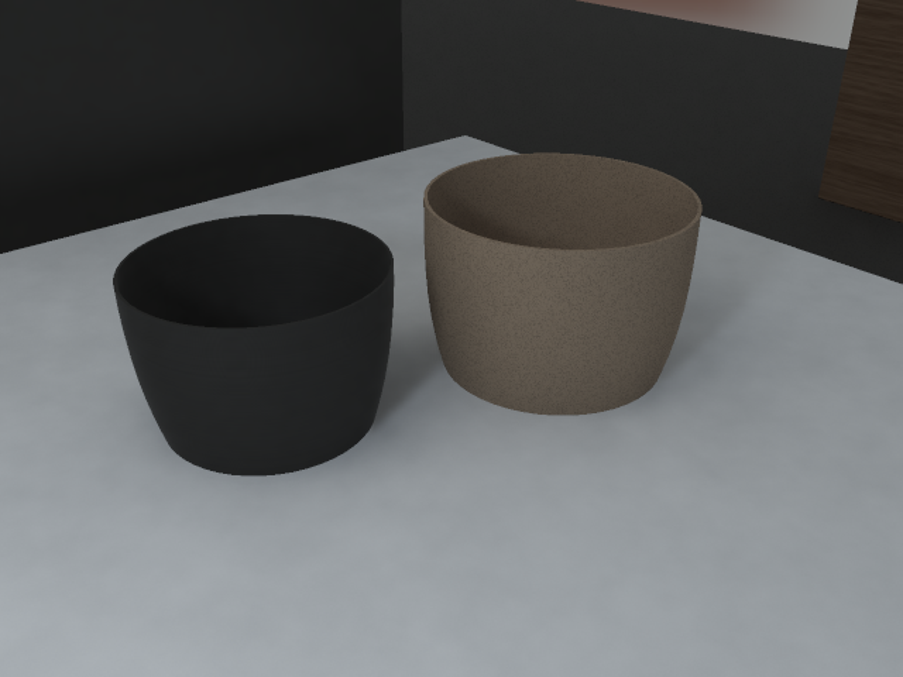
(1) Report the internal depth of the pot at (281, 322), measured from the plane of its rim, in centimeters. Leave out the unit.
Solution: 9.8
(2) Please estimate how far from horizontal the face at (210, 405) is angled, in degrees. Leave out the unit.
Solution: 83
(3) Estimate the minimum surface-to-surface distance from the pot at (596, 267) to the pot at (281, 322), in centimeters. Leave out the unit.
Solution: 3.1
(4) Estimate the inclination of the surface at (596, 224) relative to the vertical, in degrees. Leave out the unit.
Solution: 4
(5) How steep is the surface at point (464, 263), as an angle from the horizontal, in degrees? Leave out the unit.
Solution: 89
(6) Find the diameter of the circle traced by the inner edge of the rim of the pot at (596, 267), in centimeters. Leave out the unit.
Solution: 17.7
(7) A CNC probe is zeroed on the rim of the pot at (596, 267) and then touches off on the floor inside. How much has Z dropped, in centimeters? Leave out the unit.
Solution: 11.8
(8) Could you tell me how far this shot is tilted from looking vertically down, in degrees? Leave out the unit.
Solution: 61
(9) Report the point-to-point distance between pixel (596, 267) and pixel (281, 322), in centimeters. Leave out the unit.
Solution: 23.7
